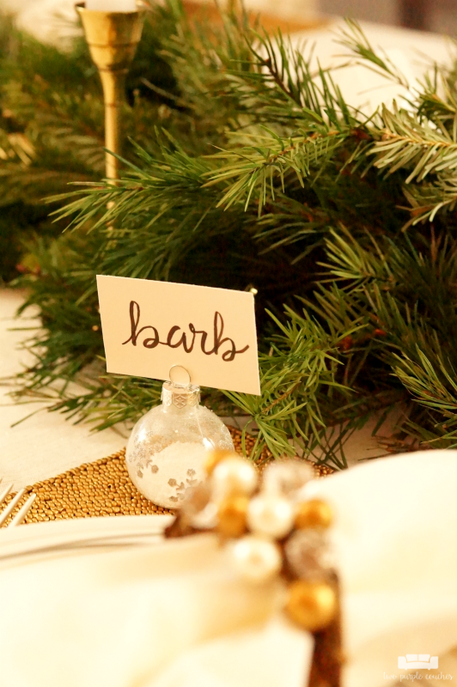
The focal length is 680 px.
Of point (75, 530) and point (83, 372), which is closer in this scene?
point (75, 530)

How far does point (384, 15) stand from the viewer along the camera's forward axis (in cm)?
91

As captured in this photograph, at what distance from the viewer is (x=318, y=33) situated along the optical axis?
81cm

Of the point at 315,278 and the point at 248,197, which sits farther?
the point at 315,278

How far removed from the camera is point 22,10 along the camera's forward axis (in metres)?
1.07

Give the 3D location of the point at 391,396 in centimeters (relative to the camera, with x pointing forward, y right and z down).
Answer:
(45, 11, 4)

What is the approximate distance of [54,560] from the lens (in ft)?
0.69

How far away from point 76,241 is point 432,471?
1.42 feet

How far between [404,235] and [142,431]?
22cm

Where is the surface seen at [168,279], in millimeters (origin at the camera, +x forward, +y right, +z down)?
(490, -43, -46)

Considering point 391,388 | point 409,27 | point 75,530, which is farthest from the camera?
point 409,27

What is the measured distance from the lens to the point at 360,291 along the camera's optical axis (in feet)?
1.35

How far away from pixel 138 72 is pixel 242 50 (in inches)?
8.0

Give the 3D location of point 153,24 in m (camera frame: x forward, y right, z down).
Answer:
(0.64, -0.07, -0.30)

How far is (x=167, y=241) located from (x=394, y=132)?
0.50 feet

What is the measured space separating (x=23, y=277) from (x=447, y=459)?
1.49ft

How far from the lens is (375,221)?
459mm

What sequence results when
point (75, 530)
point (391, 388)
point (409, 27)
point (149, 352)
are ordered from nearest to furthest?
1. point (75, 530)
2. point (149, 352)
3. point (391, 388)
4. point (409, 27)

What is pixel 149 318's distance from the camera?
345mm

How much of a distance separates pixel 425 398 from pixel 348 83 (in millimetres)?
279

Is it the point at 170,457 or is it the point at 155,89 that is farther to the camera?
the point at 155,89

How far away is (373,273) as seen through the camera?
41 centimetres

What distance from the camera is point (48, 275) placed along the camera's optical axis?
57 centimetres
